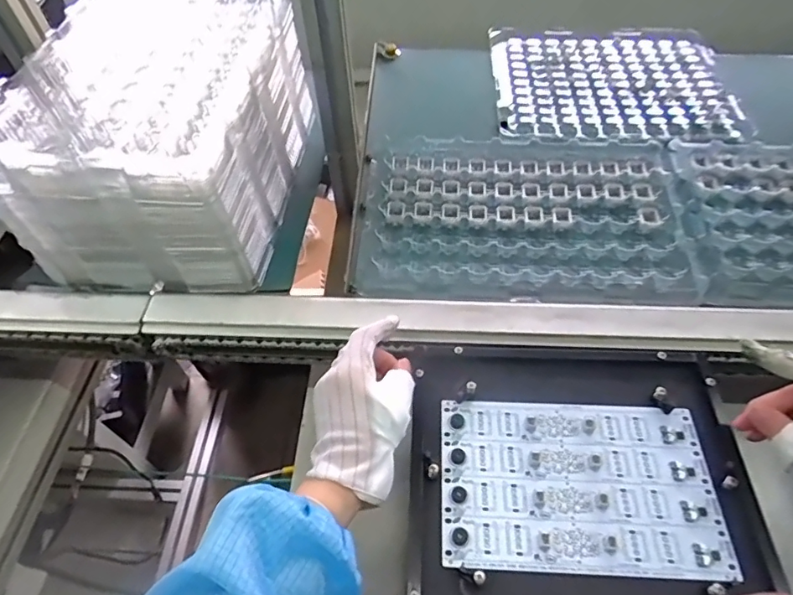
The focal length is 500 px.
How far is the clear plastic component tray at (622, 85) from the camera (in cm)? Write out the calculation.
Edge pixels: (496, 103), (740, 104)
Physical span ≈ 33.7 cm
Apparent span = √((740 − 496)² + (104 − 103)²) = 244 px
Depth = focal length × physical span / apparent span = 500 × 33.7 / 244 = 69.1 cm
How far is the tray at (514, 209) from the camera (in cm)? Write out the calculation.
Edge pixels: (371, 261), (690, 265)
Physical span ≈ 34.6 cm
Apparent span = √((690 − 371)² + (265 − 261)²) = 319 px
Depth = focal length × physical span / apparent span = 500 × 34.6 / 319 = 54.2 cm
